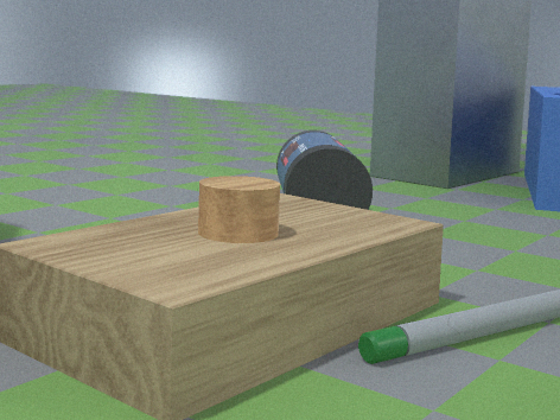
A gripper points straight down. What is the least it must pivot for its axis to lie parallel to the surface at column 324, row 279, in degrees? 0
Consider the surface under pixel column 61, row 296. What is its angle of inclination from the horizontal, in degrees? 90
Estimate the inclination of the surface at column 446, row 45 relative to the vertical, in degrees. 0
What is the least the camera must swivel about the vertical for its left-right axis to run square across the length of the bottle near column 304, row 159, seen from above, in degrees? 4
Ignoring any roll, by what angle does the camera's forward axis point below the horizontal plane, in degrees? 12
